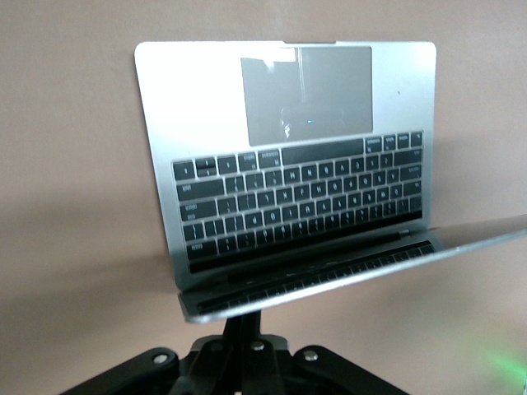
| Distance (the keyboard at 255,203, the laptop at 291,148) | 6 cm |
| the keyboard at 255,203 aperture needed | 10 cm |
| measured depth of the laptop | 30 cm |
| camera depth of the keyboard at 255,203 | 30 cm |
